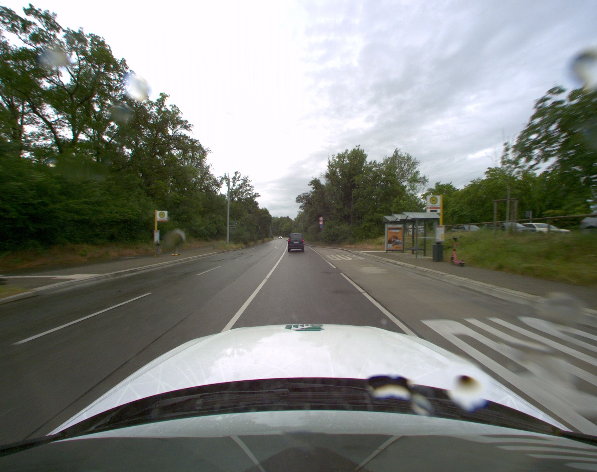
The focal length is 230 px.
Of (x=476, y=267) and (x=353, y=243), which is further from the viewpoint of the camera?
(x=353, y=243)

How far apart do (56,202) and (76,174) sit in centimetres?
221

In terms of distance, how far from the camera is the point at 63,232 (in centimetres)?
1429

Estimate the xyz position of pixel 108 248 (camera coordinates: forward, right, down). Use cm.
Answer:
(1620, -1305, 83)

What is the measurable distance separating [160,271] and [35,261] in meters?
7.10

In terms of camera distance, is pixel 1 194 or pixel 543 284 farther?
pixel 1 194

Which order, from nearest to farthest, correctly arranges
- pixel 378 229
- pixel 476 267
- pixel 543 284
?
pixel 543 284
pixel 476 267
pixel 378 229

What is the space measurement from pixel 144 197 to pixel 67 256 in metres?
11.6

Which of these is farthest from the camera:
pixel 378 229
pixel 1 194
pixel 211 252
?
pixel 378 229

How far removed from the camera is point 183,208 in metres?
36.8

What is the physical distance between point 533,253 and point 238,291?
1020cm

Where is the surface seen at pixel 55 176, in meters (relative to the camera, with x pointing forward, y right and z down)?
(13.70, -14.08, -3.41)

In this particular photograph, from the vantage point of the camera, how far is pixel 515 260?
315 inches

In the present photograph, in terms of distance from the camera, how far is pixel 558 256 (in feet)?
24.1

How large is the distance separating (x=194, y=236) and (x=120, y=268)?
2636cm

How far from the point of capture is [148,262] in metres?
13.1

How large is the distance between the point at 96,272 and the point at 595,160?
650 inches

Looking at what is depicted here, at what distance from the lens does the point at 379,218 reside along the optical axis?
30.7 m

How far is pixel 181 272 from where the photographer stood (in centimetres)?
1030

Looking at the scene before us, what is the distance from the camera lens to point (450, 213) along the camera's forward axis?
42997 millimetres

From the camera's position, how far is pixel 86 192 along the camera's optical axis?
608 inches

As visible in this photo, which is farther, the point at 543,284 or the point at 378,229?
the point at 378,229

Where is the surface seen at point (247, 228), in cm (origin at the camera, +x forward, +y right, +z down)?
(4090, -882, -123)
